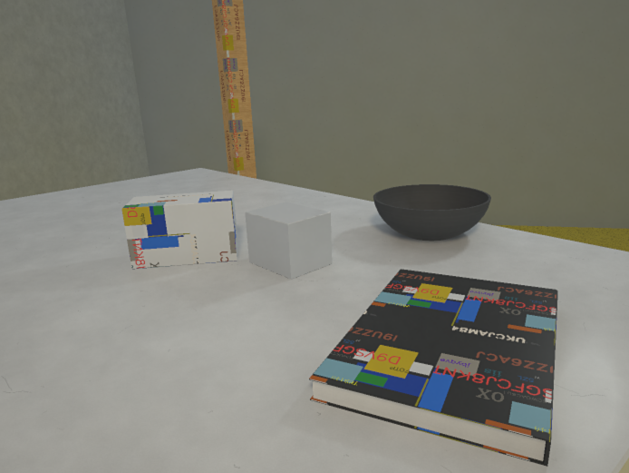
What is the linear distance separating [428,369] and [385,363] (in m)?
0.029

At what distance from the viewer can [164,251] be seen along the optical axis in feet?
1.886

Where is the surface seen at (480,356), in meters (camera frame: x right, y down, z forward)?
(0.116, 0.083, 0.339)

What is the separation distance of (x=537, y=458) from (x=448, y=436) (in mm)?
48

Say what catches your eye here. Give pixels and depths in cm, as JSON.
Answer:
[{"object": "book", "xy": [451, 362], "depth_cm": 33.3}, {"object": "box", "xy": [181, 229], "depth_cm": 56.9}, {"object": "bowl", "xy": [431, 220], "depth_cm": 58.6}]

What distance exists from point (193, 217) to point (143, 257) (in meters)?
0.078

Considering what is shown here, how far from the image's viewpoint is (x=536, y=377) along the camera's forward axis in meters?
0.314

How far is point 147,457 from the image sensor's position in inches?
11.02

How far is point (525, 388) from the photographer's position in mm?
304

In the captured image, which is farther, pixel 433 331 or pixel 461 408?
pixel 433 331

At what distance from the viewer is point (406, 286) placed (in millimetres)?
458

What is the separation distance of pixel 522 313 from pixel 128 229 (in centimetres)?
42.5

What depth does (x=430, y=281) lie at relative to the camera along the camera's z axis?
0.466m

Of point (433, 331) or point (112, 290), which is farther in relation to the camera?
point (112, 290)

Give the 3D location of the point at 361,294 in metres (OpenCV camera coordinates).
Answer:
(0.046, 0.058, 0.484)

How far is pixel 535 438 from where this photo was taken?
26.3 cm

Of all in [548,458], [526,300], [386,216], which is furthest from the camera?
[386,216]

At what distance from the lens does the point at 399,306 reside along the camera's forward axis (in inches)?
16.46
